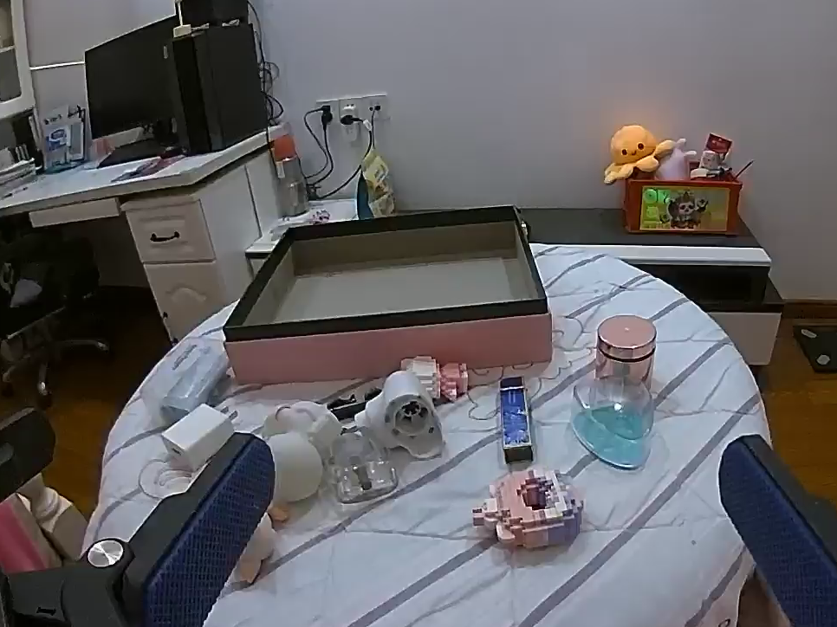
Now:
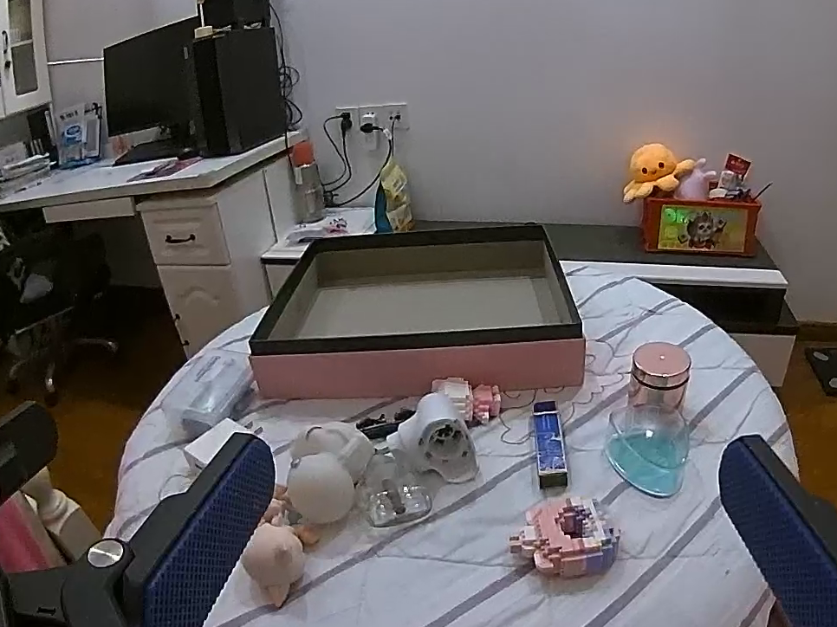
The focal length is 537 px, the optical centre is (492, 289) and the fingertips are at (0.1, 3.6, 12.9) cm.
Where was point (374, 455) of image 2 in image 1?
[343, 434]
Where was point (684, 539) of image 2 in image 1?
[649, 510]
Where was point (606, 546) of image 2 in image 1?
[567, 516]
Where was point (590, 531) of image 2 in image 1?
[551, 502]
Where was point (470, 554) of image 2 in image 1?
[435, 528]
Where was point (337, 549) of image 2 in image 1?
[306, 526]
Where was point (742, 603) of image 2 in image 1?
[710, 574]
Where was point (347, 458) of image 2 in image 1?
[315, 436]
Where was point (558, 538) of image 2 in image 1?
[519, 509]
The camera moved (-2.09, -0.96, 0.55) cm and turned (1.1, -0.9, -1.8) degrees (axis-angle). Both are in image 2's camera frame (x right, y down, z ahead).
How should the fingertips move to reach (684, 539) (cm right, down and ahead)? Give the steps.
In image 1: (649, 510)
Lens distortion: too large to triangulate
Estimated depth ≈ 28.7 cm
Right of the camera ≈ 11.7 cm
Down from the camera ≈ 15.3 cm
Offset = (right, down, depth) − fingertips = (11.7, 15.3, 28.7) − (0.1, 3.6, 12.9) = (11.6, 11.7, 15.8) cm
Between the fingers? no
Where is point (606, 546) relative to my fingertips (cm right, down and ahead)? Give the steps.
In image 1: (567, 516)
Lens distortion: too large to triangulate
Estimated depth ≈ 27.2 cm
Right of the camera ≈ 6.4 cm
Down from the camera ≈ 14.4 cm
Offset = (right, down, depth) − fingertips = (6.4, 14.4, 27.2) − (0.1, 3.6, 12.9) = (6.3, 10.8, 14.3) cm
Between the fingers? no
